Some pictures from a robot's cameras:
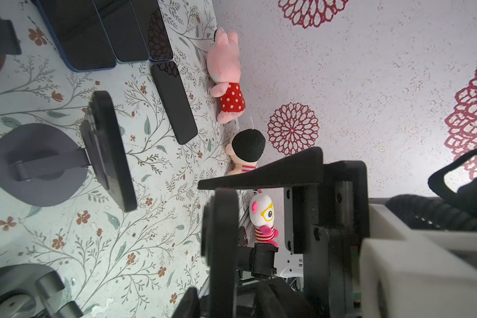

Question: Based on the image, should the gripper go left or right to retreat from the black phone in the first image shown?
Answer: right

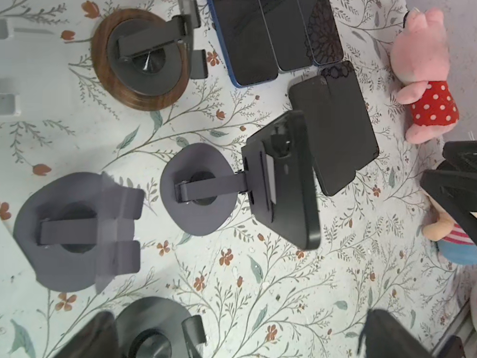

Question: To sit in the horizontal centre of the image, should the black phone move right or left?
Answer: left

